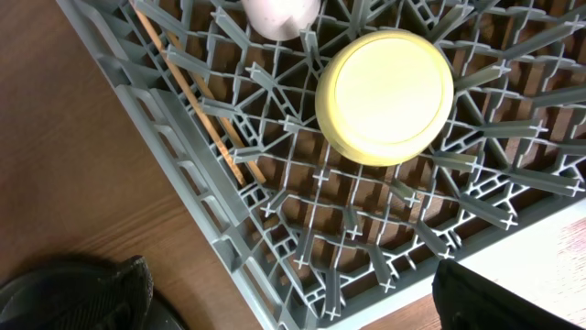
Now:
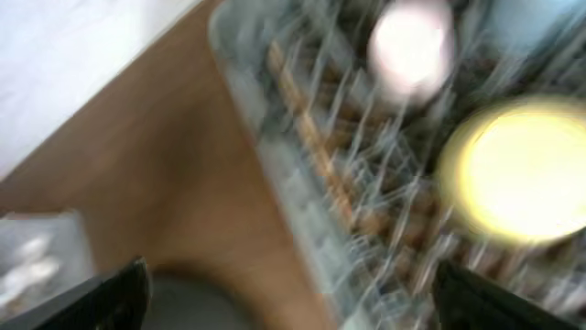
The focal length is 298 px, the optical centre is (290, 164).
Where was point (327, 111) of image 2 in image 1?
[200, 62]
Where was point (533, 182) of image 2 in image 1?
[384, 112]
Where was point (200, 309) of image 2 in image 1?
hidden
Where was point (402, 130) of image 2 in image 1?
[277, 78]
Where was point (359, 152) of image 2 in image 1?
[238, 104]
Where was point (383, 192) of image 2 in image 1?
[264, 144]
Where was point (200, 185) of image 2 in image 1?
[63, 162]
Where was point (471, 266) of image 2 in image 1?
[349, 200]
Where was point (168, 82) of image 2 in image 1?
out of view
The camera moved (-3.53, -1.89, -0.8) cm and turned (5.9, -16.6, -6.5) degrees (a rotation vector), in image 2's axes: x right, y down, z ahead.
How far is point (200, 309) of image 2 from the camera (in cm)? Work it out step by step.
Match in image 1: hidden, so can't triangulate
Estimated depth: about 45.4 cm
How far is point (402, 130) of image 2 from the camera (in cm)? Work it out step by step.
Match in image 1: (277, 78)
Lens distortion: small
Without the rotation = (277, 78) rotated by (-5.9, 16.6, 6.5) degrees = (372, 112)
Parallax in x = 372 - 402 = -30 px
Pixels from centre = 372 - 290 = 82 px
Depth = (focal length * move right - pixels from centre * move ahead) / parallax = (298 * (-3.53) - 82 * (-0.8)) / (-30) = (-1051.94 - (-65.6)) / (-30) = -986.34 / (-30) = 32.9 cm
